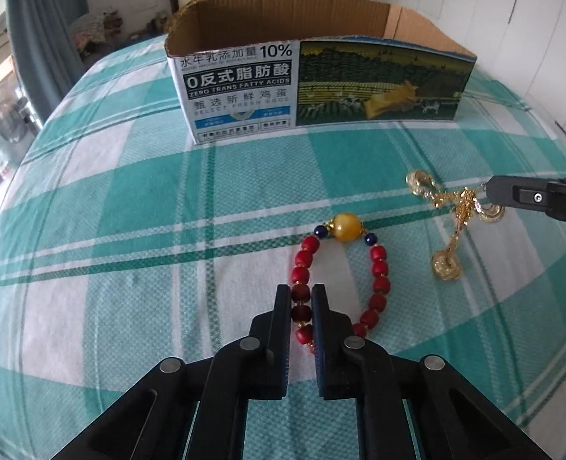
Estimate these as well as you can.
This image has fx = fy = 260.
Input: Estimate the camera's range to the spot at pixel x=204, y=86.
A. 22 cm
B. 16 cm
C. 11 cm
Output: B
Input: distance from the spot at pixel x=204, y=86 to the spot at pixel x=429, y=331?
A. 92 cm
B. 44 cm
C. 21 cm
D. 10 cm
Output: C
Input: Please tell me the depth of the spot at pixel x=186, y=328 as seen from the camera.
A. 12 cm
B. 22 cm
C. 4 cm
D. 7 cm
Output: A
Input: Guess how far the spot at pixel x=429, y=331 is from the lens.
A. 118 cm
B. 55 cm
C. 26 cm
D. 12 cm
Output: D
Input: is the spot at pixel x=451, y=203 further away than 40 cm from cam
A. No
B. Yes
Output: A
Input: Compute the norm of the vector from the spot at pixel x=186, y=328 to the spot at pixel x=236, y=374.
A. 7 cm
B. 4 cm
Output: A
